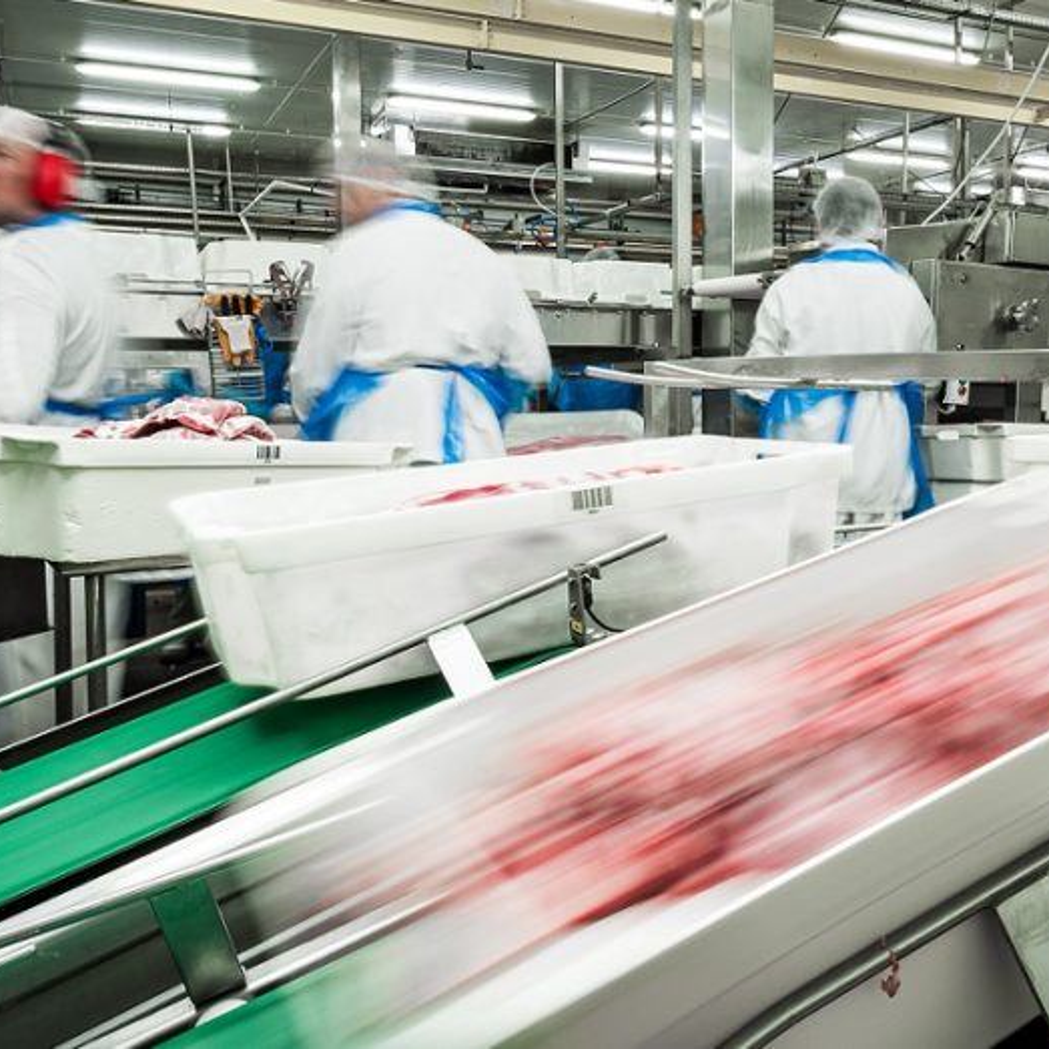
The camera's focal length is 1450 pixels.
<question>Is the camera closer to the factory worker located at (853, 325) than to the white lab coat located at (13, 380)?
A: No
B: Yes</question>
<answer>A</answer>
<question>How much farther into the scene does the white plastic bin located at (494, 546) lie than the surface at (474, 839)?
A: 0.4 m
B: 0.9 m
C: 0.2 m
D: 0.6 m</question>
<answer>A</answer>
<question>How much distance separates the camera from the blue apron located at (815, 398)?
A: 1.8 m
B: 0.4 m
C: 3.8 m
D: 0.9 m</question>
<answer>C</answer>
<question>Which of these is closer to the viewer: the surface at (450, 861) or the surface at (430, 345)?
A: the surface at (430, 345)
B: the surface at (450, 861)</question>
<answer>B</answer>
